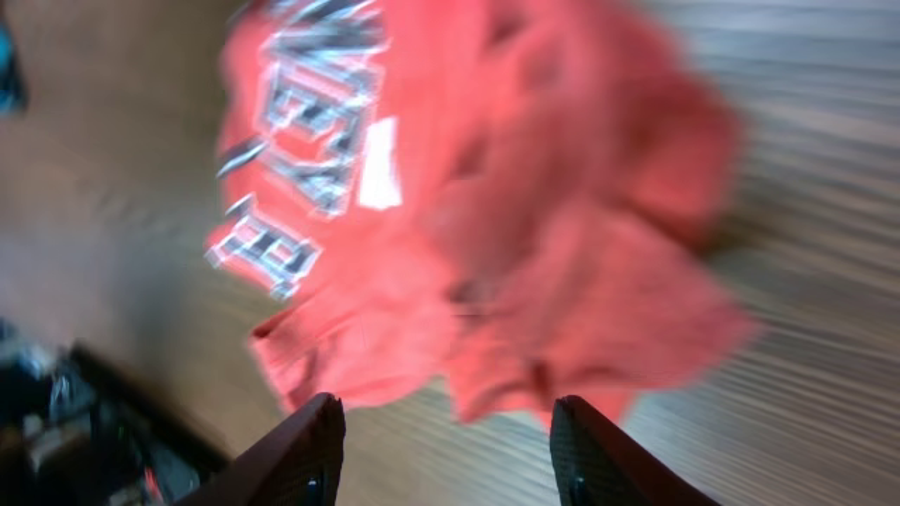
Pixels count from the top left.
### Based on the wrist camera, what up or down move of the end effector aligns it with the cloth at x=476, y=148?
up 0.035 m

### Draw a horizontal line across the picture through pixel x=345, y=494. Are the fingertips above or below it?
above

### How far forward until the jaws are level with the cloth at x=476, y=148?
0.100 m

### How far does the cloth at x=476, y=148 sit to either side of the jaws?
right 0.011 m

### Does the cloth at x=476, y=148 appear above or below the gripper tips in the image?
above

